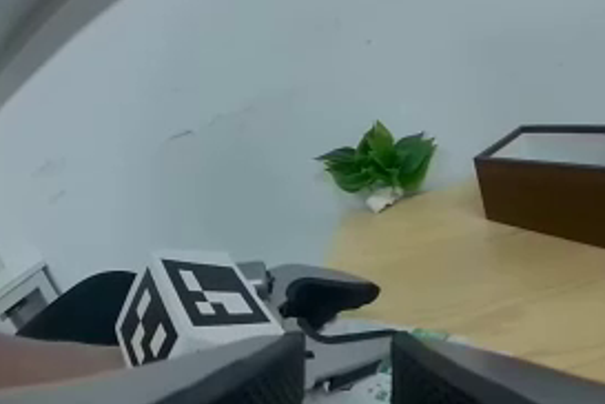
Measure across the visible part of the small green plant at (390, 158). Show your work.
Real size ≈ 20.6 cm
Edges: (322, 155), (431, 160)
Size in the image = √((431 - 322)² + (160 - 155)²) = 109 px
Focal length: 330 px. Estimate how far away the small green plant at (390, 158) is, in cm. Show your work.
Depth = focal length · real size / size in the image = 330 · 20.6 / 109 = 62.4 cm
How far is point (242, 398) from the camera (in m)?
0.070
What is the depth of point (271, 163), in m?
0.692
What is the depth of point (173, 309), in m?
0.141
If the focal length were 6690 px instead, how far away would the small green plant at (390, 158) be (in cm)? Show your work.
Depth = focal length · real size / size in the image = 6690 · 20.6 / 109 = 1264.3 cm
